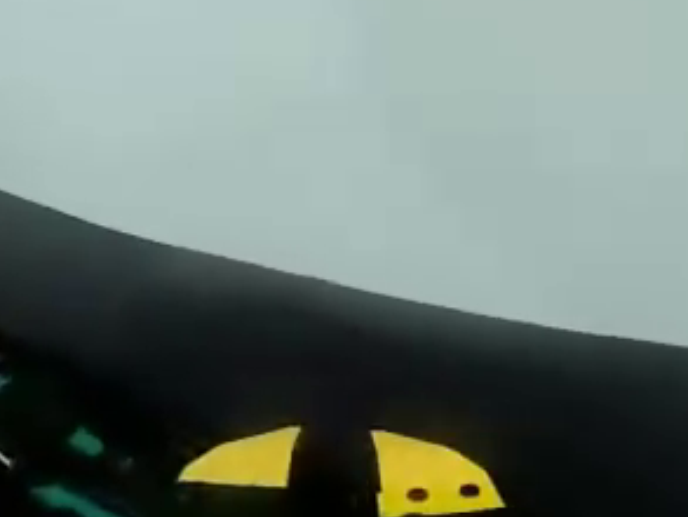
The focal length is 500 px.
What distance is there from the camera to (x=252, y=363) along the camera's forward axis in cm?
23.4

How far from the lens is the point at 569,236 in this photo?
1.107 feet

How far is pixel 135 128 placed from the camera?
1.369 ft

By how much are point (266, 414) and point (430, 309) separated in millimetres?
201

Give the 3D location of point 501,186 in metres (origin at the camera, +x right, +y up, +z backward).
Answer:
(0.113, 0.050, -0.342)

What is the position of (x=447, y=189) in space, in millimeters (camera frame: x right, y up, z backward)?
(75, 50, -354)

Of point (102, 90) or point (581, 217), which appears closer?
point (581, 217)

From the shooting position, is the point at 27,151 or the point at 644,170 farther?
the point at 27,151

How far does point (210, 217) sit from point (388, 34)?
213mm

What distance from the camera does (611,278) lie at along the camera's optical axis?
1.103ft

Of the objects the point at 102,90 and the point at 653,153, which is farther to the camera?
the point at 102,90

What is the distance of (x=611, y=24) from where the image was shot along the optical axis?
0.931 feet

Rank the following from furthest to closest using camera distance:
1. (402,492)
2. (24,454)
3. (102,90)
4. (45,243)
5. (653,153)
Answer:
(102,90)
(45,243)
(653,153)
(24,454)
(402,492)

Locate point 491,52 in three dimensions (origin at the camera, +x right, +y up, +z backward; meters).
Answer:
(0.105, 0.142, -0.316)

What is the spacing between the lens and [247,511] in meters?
0.077

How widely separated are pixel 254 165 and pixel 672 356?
0.361 m

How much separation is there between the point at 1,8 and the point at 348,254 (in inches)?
19.94

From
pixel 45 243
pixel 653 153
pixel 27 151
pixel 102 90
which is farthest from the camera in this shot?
pixel 27 151

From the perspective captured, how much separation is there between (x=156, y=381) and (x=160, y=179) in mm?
272

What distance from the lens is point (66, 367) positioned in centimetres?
18.5

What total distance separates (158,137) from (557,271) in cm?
35.2

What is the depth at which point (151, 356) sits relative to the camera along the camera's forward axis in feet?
0.713

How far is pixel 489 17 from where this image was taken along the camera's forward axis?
0.308 m
